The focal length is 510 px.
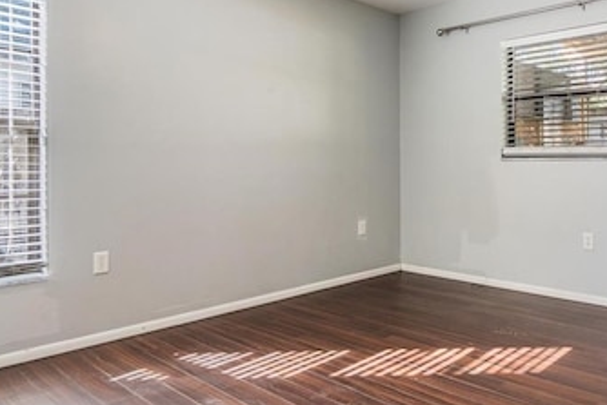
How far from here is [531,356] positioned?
2546mm

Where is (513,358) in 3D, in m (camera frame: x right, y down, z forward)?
(1.10, 0.82, 2.55)

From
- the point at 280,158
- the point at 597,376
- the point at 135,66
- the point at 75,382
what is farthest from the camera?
the point at 280,158

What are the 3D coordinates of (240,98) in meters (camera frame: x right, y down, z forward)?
(-0.41, -0.74, 3.74)

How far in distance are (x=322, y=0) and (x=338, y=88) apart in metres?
0.71

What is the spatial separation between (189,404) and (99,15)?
85.7 inches

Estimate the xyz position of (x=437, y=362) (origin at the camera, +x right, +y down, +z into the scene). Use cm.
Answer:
(70, 82, 259)

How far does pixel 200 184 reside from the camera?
11.8ft

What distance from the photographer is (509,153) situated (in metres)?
3.82

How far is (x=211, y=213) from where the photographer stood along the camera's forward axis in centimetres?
365

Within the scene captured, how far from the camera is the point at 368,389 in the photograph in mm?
2354

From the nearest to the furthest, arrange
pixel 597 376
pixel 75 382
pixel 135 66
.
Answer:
pixel 597 376 < pixel 75 382 < pixel 135 66

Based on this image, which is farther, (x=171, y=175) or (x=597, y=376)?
(x=171, y=175)

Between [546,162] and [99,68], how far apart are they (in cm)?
302

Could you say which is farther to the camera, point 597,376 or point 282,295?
point 282,295

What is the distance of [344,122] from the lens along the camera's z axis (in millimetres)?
4333

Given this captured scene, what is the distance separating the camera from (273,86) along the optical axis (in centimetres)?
390

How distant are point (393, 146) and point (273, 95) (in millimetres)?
1340

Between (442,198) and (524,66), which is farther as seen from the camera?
(442,198)

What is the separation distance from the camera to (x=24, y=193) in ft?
9.93

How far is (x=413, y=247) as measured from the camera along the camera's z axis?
4.70m

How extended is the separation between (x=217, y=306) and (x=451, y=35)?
113 inches

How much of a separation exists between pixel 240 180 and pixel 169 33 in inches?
41.5
